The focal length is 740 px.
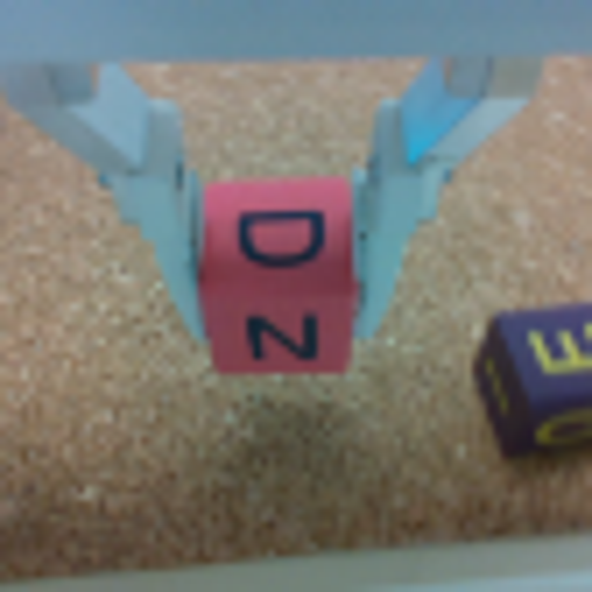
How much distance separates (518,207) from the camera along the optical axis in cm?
29.3

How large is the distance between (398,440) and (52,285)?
0.447 ft

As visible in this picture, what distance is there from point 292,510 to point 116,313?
0.315 feet

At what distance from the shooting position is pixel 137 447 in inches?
9.23

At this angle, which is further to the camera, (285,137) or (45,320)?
(285,137)

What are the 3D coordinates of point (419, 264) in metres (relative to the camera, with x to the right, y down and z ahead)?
(0.043, -0.012, 0.277)

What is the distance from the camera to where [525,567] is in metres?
0.253

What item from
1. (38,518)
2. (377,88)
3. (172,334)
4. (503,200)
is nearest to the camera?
(38,518)

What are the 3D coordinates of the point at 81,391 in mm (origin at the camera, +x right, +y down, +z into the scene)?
(-73, 31, 246)

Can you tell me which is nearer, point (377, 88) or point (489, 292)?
point (489, 292)

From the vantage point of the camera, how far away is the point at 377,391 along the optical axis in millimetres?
247

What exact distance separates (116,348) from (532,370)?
0.137 metres

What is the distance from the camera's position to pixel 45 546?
21.7cm

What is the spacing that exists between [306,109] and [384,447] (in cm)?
16.4

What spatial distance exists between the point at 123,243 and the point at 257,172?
0.063 meters

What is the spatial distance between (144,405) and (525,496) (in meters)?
0.123

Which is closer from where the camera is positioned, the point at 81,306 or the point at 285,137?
the point at 81,306

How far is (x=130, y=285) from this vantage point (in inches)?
10.70

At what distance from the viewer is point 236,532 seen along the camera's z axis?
0.219 metres

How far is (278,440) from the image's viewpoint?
23.6cm

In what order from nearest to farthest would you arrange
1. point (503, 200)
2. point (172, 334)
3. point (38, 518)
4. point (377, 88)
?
point (38, 518) < point (172, 334) < point (503, 200) < point (377, 88)

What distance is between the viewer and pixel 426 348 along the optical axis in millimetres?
256

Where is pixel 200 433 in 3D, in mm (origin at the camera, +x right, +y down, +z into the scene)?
(-33, 44, 237)
